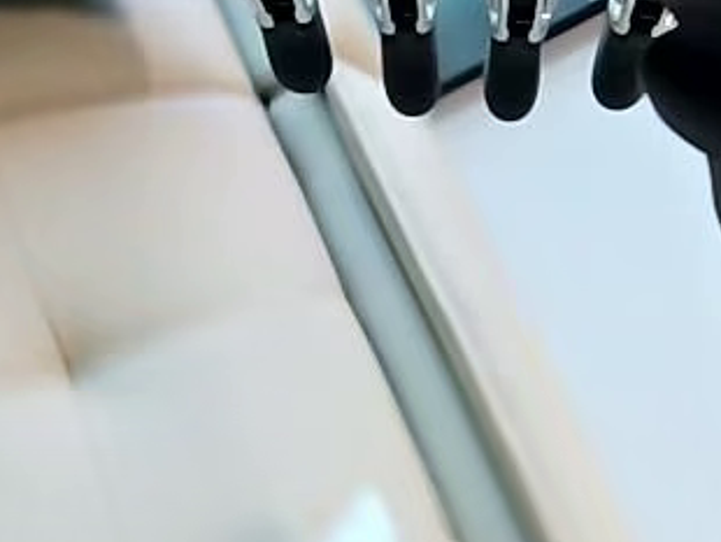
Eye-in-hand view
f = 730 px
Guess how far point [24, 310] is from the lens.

It's roughly 50.7 centimetres from the lens.

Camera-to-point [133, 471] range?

Estimated at 47.6 centimetres.

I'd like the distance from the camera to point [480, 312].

58.1 centimetres, roughly.

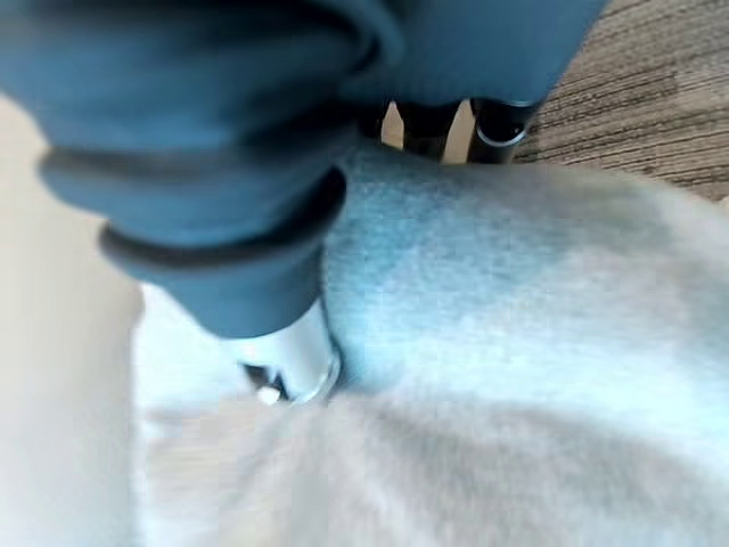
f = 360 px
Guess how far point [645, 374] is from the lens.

It's roughly 8.0 centimetres from the lens.

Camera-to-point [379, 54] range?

Estimated at 5.5 centimetres.

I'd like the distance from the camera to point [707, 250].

8.5 centimetres, roughly.

